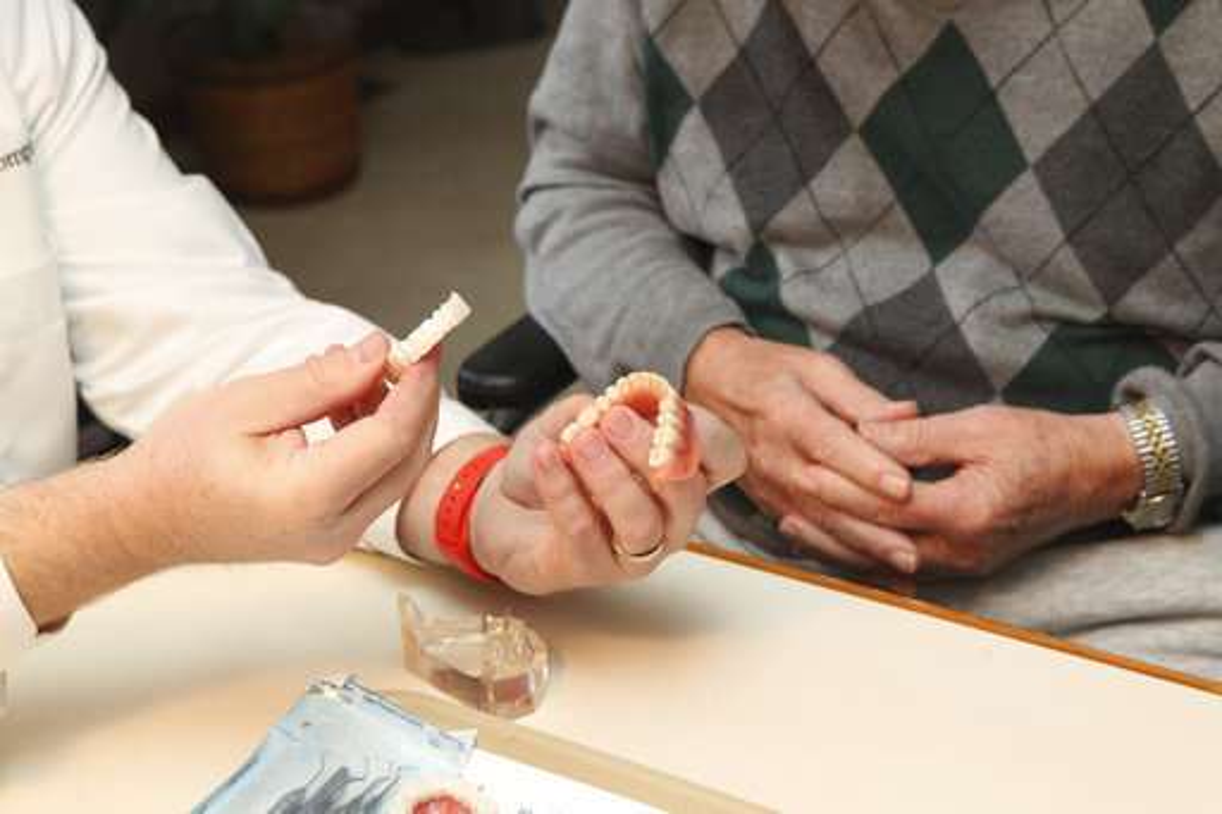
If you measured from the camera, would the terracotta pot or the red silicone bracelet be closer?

The red silicone bracelet

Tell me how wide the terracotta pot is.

0.28 m

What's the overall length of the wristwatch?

0.07 m

